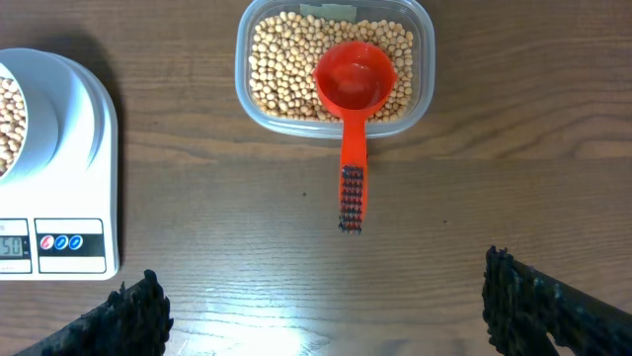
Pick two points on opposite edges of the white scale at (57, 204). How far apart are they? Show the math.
True size ≈ 21.4 cm
Edges: (59, 56), (59, 279)
Size in the image = 279 − 56 = 223 px
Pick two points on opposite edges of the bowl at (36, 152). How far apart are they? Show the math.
True size ≈ 7.8 cm
Edges: (29, 81), (29, 176)
Size in the image = 176 − 81 = 95 px
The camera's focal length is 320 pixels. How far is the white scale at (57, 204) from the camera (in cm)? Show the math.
Distance from the camera = focal length × true size / size in the image = 320 × 21.4 / 223 = 30.7 cm
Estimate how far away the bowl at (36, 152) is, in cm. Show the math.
Distance from the camera = focal length × true size / size in the image = 320 × 7.8 / 95 = 26.3 cm
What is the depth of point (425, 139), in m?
0.326
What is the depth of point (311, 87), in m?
0.273
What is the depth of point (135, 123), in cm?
32.9
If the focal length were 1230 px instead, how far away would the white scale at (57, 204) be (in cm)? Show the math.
Distance from the camera = focal length × true size / size in the image = 1230 × 21.4 / 223 = 118.0 cm
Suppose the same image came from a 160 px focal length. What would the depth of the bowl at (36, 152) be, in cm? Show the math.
Distance from the camera = focal length × true size / size in the image = 160 × 7.8 / 95 = 13.1 cm
